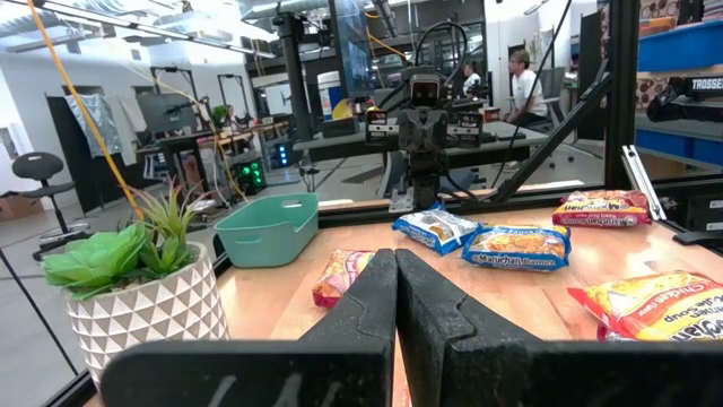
Is nudging the potted green plant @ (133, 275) to the right in the camera frame the way to close the gap between it and the gripper?
Answer: Yes
Would nudging the potted green plant leftward in the camera's view give it more room from the blue-and-white plastic Maruchan noodle packet @ (521, 248)?
Answer: Yes
